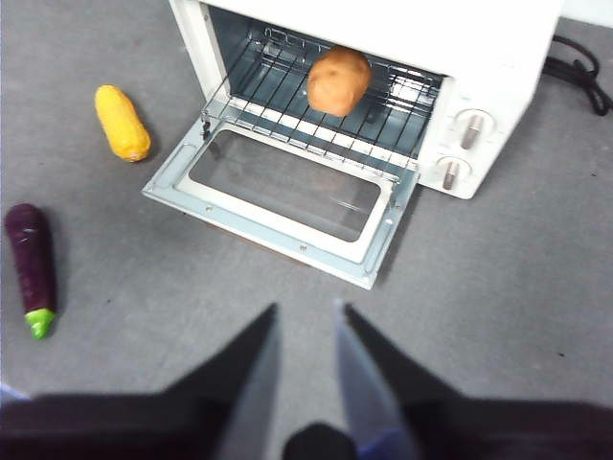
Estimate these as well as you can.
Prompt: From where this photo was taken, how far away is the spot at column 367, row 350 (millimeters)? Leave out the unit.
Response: 97

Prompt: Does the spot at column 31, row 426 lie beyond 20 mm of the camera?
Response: yes

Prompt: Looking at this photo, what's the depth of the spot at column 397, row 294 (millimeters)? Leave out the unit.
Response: 498

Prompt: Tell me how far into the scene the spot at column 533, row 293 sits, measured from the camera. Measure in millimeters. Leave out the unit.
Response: 494

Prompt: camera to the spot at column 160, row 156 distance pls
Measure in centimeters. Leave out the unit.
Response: 58.6

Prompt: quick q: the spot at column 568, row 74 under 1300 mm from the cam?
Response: yes

